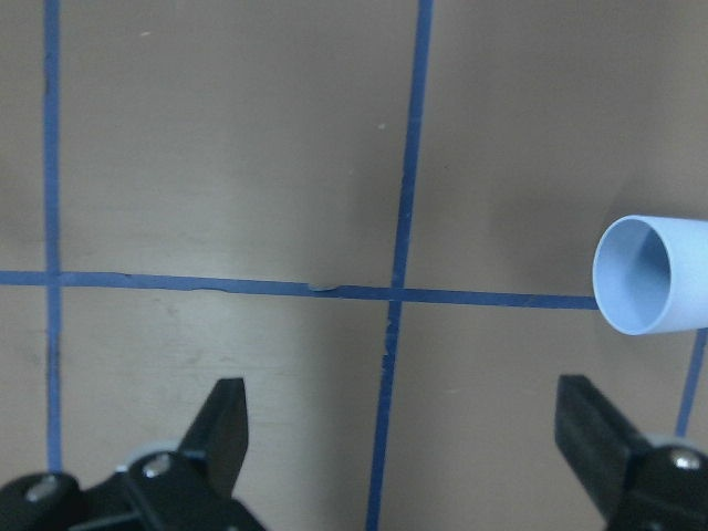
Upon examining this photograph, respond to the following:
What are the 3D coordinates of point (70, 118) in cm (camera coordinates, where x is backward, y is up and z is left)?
(-34.0, 9.6, 19.3)

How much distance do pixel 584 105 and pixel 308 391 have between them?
284 millimetres

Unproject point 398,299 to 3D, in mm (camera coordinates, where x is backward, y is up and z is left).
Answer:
(-377, -26, -26)

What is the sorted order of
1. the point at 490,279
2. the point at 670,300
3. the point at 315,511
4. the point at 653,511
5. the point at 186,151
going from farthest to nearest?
the point at 315,511 > the point at 490,279 > the point at 186,151 > the point at 670,300 > the point at 653,511

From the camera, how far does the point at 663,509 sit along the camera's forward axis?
8.1 cm

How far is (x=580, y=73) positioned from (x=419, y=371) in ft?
0.785

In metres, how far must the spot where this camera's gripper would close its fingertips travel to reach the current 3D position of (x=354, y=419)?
0.246

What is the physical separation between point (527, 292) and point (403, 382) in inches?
4.47

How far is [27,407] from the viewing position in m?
0.373

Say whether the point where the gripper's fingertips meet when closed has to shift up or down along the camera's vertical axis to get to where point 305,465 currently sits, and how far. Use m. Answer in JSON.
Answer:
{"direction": "down", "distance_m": 0.115}

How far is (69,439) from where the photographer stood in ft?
1.244

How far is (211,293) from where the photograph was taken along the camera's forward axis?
1.204 ft

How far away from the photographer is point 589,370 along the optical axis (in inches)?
15.64

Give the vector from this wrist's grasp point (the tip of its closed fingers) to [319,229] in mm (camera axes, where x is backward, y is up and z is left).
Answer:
(-205, 63, 42)

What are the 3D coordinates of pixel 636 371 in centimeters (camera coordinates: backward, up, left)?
(-40.0, -8.3, -21.2)

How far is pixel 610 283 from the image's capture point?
0.374m

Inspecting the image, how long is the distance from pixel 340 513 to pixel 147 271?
0.774 ft

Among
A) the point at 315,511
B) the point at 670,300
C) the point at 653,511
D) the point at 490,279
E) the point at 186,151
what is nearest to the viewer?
the point at 653,511

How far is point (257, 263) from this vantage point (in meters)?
0.365

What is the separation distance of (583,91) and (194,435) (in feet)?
1.138

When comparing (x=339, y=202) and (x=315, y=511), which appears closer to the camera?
(x=339, y=202)

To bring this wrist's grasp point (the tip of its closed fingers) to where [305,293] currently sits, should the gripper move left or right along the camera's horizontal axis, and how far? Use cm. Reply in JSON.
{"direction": "left", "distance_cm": 5.2}

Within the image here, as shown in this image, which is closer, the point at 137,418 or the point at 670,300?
the point at 670,300

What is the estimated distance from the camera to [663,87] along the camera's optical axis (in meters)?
0.361

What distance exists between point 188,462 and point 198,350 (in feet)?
0.924

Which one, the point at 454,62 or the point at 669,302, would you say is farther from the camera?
the point at 454,62

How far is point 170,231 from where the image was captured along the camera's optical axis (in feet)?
1.173
